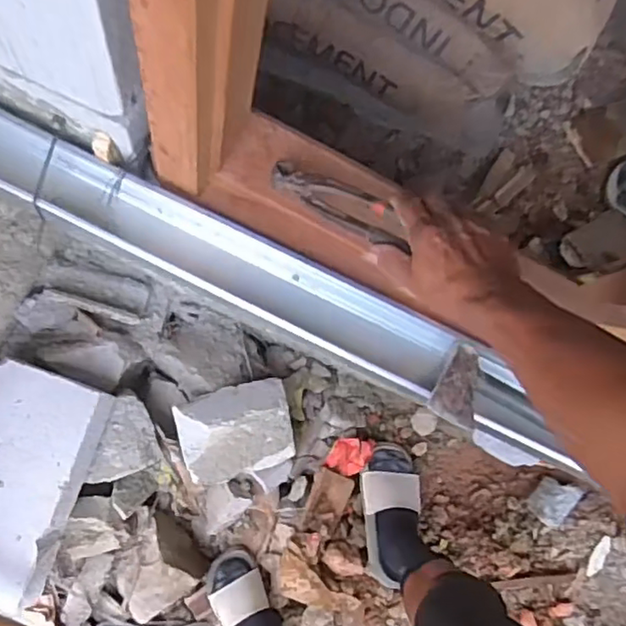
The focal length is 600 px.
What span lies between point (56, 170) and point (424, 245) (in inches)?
14.32

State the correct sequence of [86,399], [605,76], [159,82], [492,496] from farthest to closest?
[605,76]
[492,496]
[86,399]
[159,82]

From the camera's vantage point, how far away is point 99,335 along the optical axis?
3.291 ft

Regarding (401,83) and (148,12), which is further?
(401,83)

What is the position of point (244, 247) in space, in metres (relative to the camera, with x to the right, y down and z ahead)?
(-0.076, -0.062, 0.652)

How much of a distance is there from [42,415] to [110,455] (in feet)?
0.481

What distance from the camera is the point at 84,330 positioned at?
1050 mm

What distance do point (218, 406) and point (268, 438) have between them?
0.107m

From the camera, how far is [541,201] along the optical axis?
1.248 metres

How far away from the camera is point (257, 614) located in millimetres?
1037

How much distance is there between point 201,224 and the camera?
646 mm

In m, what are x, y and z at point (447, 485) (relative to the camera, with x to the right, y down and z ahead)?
(0.256, 0.343, 1.168)

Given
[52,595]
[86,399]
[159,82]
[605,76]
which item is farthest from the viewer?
[605,76]

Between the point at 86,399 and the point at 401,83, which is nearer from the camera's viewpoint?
the point at 86,399

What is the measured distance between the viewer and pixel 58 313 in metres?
1.031

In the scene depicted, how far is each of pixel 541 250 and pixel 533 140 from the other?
0.214 metres

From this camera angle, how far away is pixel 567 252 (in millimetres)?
1183

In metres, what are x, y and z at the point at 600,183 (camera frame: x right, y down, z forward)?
(0.525, -0.220, 1.284)

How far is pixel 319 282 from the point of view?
656 millimetres

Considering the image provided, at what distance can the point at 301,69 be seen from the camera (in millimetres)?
1106

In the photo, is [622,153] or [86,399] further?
[622,153]

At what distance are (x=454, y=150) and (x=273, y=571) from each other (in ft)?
2.742

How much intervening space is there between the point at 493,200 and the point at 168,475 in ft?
2.560
